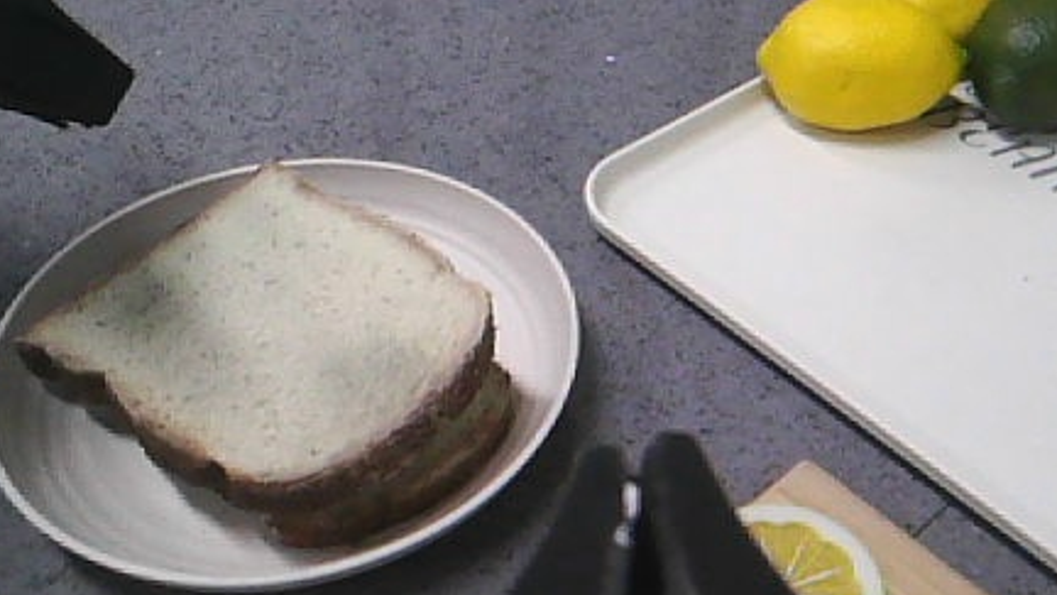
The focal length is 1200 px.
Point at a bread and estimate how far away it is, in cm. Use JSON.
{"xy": [297, 356], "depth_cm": 38.8}
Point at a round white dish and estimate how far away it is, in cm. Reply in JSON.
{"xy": [84, 483], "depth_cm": 40.1}
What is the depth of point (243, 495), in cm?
35.7
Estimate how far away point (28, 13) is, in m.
0.354
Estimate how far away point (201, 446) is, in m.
0.365
